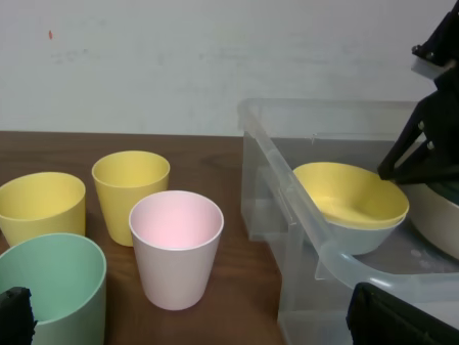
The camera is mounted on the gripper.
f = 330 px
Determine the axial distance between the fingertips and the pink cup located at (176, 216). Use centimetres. 18.9 centimetres from the fingertips.
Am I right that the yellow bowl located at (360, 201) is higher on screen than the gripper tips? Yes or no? Yes.
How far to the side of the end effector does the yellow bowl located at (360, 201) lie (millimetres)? About 201 millimetres right.
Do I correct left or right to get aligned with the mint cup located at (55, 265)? It's left for the mint cup located at (55, 265).
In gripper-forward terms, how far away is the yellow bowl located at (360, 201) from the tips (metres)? 0.260 metres from the fingertips.
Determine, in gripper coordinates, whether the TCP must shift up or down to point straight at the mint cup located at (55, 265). For pointing at the mint cup located at (55, 265), the required vertical shift in gripper coordinates is down.
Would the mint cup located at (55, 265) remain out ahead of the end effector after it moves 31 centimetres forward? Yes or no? No
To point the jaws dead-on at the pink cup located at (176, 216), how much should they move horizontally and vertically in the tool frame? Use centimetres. The gripper should go 0.7 centimetres left and 8.7 centimetres down.
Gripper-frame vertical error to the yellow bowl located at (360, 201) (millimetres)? It's 110 millimetres down in the gripper's frame.
